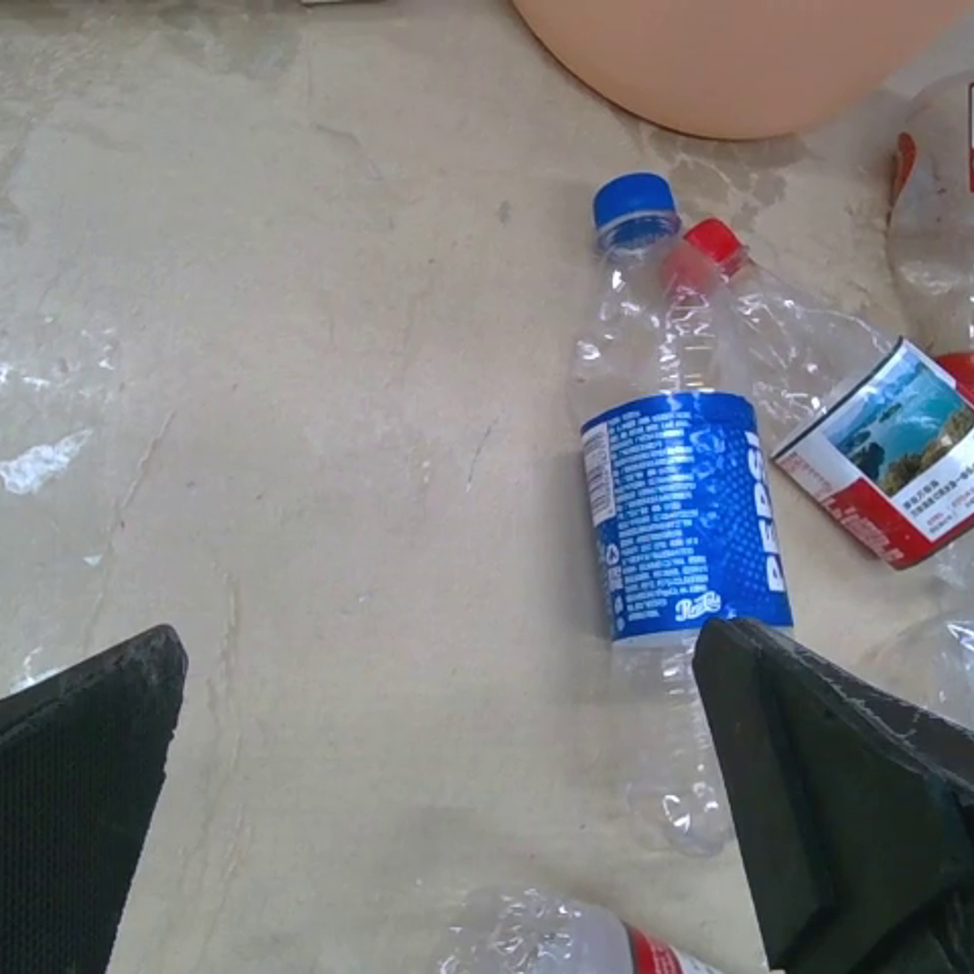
Operator: Suppose another picture is butted against this photo's left edge. Is the cap near <636, 193> nearer that shared border than the opposite edge?
A) yes
B) no
Robot: B) no
Operator: Suppose two copies of the cap near <636, 193> slid sideways at the same speed in opposite directions. Which way, right or left, is the one that exits the photo last going?
A) left
B) right
Robot: A) left
